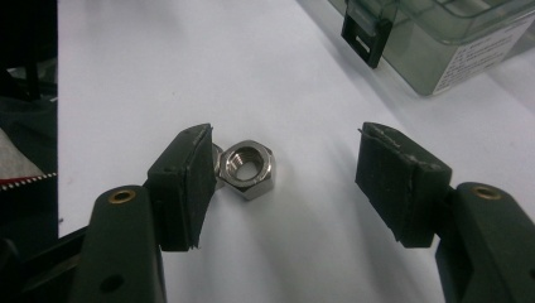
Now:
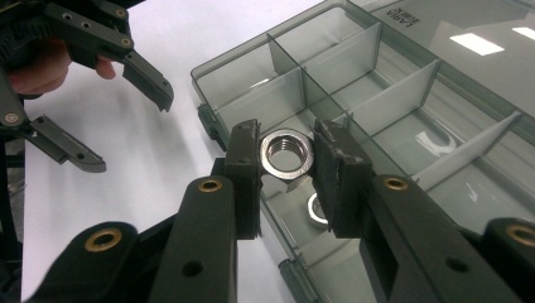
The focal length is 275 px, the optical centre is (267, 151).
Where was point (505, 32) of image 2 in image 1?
out of view
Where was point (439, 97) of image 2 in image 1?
out of view
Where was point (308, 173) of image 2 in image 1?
on the gripper
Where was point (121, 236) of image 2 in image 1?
on the gripper
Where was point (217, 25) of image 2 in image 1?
out of view
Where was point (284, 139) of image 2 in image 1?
moved
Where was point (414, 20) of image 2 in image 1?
out of view
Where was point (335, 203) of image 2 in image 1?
on the gripper
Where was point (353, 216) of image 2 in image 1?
on the gripper
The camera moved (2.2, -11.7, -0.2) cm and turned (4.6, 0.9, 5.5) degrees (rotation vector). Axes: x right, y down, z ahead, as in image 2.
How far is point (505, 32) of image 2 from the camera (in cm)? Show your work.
Match in image 1: out of view, so can't triangulate
Depth by eye ~ 21.0 cm
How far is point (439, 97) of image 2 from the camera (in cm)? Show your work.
Match in image 1: out of view, so can't triangulate
Depth by eye ~ 19.1 cm
